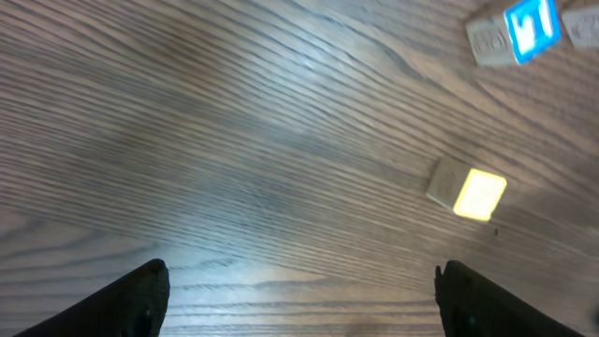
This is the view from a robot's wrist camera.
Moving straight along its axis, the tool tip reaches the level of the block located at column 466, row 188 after 3.6 inches.
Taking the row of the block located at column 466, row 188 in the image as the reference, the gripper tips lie below it.
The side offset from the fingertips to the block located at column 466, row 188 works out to 4.0 inches right.
